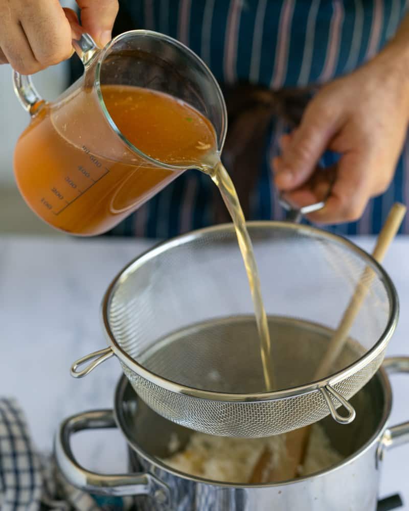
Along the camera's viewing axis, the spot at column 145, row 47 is 75.0 centimeters out.
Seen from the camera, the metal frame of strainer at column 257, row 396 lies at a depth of 67.2 centimeters.
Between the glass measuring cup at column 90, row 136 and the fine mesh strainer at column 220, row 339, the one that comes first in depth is the glass measuring cup.
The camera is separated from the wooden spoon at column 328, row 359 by 80.8 centimeters.
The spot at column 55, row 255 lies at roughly 113.3 centimeters from the camera.
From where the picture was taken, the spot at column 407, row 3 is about 111.8 centimeters away.
